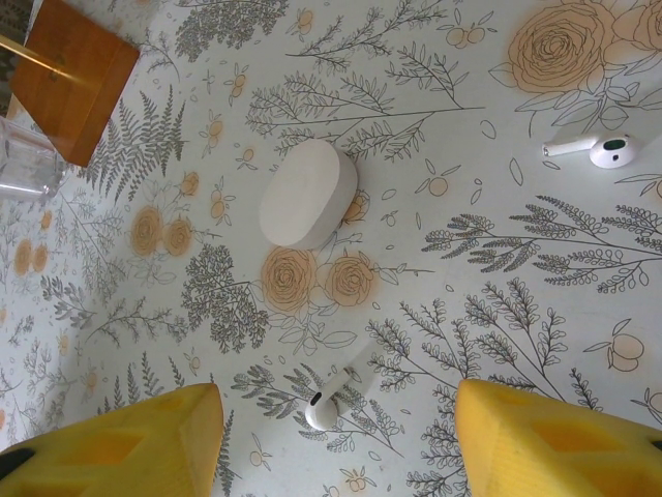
From this vantage point, how far off is the loose earbud at pixel (321, 409), in inches? Return JSON.
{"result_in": 7.8}

Need to align with the loose earbud at pixel (321, 409): what's my horizontal and vertical correction, in inches? Return JSON. Count left and down as positive.
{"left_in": 0.3, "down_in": 3.3}

